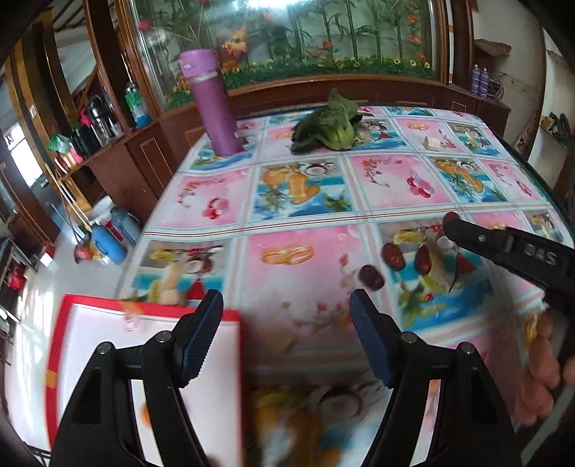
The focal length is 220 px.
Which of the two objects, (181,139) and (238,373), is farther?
(181,139)

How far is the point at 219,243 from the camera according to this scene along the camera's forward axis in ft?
0.841

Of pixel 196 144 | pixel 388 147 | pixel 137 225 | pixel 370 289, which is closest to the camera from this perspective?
pixel 370 289

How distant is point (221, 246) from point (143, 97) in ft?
4.207

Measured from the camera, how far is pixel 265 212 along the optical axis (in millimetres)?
276

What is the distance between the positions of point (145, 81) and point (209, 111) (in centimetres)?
106.6

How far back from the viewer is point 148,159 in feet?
3.679

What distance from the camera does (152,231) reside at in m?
0.276

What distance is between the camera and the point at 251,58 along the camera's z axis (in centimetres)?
91.3

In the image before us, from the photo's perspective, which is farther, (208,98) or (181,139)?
(181,139)

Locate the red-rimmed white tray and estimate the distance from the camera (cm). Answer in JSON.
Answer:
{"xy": [144, 305], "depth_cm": 16.9}

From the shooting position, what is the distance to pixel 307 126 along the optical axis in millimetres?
300

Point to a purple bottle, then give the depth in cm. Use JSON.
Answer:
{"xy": [212, 108], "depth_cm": 33.2}

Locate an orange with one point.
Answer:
(146, 413)

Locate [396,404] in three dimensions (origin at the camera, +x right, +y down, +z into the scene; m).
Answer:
(0.032, 0.049, 0.044)

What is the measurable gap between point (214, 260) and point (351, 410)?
8.04 inches

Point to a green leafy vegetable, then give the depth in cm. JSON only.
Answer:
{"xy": [331, 126], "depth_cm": 30.8}

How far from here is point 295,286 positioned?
8.08 inches

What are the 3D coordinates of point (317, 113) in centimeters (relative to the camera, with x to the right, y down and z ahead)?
(4.8, -18.2, 28.7)

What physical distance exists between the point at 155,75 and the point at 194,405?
147.9cm

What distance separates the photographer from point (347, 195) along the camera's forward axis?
0.274 m
